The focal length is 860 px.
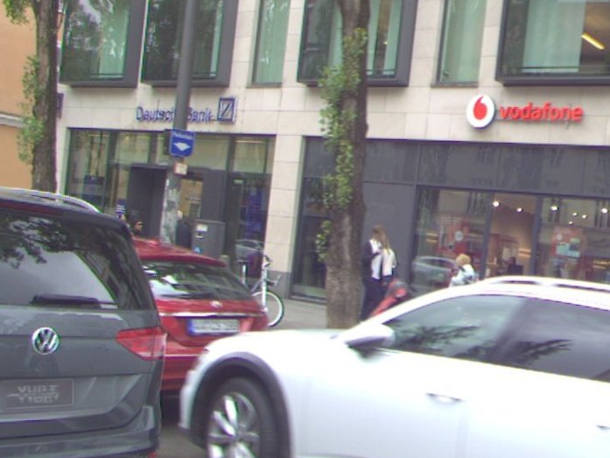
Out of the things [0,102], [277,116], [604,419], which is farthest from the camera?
[0,102]

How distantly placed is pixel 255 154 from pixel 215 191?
1.63 metres

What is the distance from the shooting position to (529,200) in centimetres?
1983

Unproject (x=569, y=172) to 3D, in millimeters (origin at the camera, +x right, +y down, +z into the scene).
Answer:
(5373, -1154, 17124)

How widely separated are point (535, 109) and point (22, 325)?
15.3 m

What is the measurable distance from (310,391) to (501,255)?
18108mm

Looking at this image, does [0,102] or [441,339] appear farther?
[0,102]

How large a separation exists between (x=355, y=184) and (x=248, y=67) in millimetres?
11820

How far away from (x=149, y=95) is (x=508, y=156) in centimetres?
1184

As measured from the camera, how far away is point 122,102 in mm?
26954

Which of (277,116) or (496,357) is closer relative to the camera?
(496,357)

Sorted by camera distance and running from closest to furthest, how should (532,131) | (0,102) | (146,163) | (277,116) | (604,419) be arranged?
(604,419)
(532,131)
(277,116)
(146,163)
(0,102)

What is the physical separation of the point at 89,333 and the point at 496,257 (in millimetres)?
18813

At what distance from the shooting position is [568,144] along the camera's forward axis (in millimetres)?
17191

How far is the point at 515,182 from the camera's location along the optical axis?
1802 cm

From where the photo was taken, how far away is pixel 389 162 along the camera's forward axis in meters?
20.4

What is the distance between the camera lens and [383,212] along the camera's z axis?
2035 cm

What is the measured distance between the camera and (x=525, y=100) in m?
17.9

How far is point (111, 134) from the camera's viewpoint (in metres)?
27.4

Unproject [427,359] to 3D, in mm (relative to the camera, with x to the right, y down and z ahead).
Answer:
(650, 667, 4558)

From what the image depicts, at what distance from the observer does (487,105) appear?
18305 millimetres

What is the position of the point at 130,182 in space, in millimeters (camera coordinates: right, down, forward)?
(-4597, -1197, 25613)
